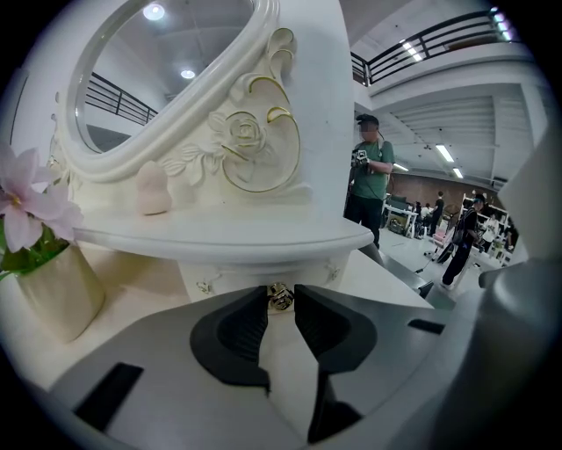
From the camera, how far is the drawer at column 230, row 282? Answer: 97 millimetres.
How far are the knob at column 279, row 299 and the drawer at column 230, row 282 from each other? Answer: 42 millimetres.
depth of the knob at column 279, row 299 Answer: 100 millimetres.
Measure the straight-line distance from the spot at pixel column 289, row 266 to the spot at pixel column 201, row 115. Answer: 214 millimetres.
